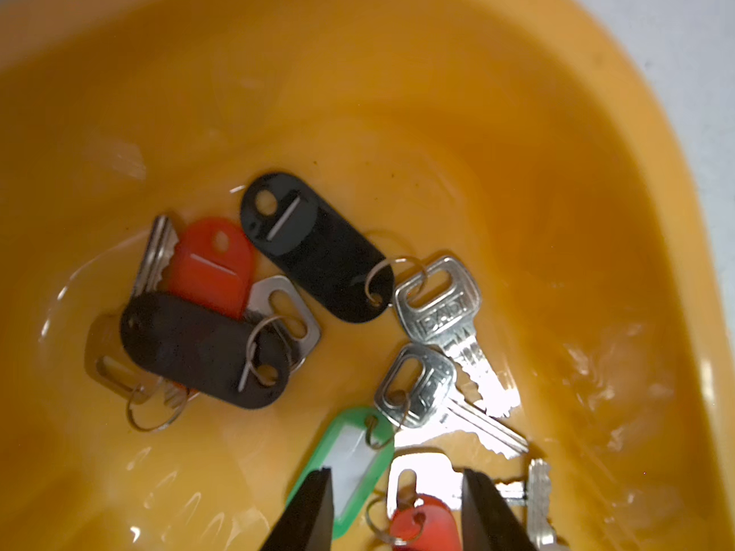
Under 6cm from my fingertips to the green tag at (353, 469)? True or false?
true
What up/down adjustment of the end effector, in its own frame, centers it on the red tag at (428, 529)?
down: 3.7cm
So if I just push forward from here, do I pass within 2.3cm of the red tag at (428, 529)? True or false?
false
